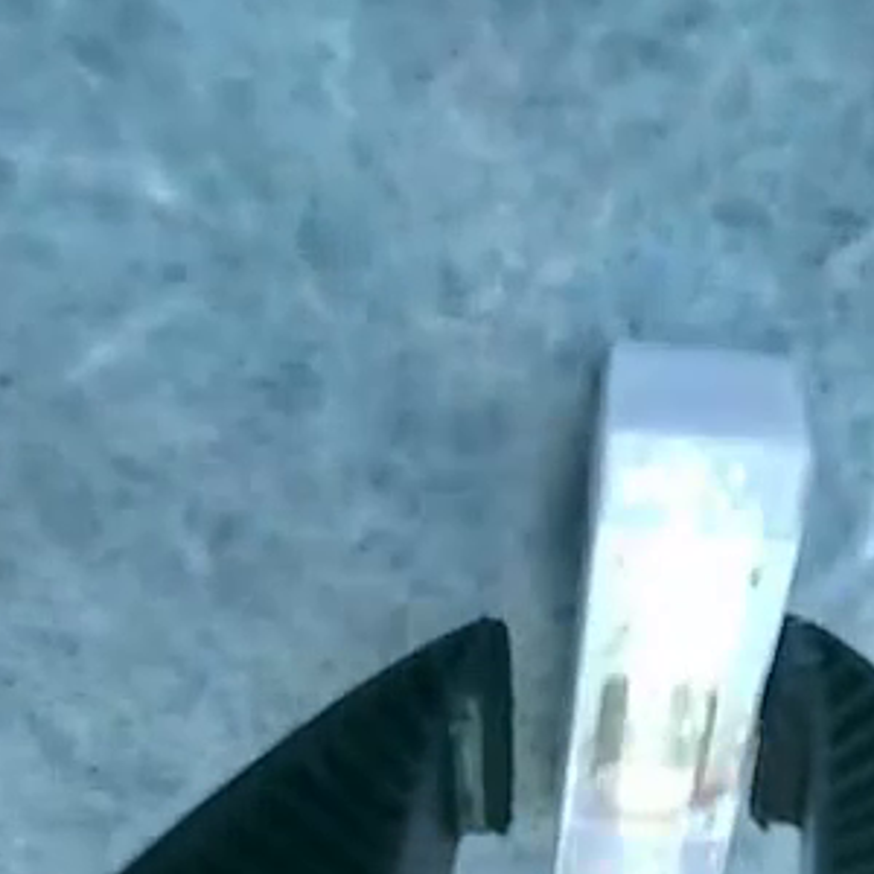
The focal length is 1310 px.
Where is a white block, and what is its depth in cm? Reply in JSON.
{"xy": [671, 595], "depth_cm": 11.0}
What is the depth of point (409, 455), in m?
0.116
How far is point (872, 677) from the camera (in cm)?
11.6
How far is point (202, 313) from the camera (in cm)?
10.9
